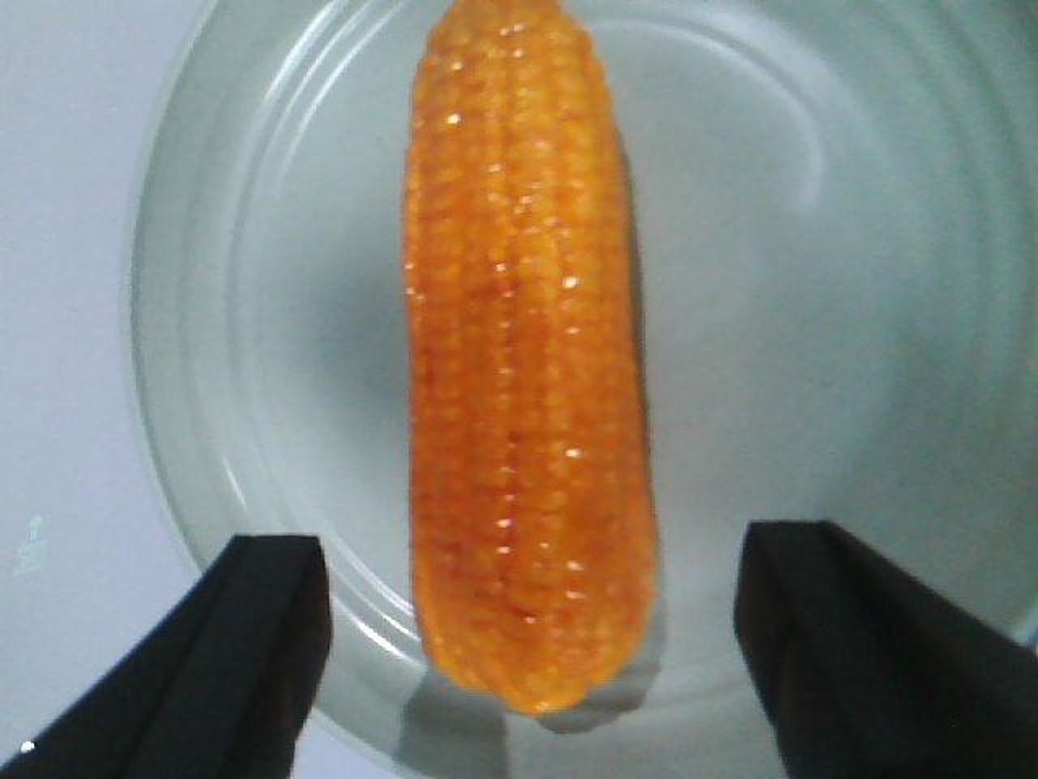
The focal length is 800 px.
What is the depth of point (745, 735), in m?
0.147
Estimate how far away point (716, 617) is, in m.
0.162
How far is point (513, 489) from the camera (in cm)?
13.6
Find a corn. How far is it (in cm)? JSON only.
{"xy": [531, 512], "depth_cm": 13.5}
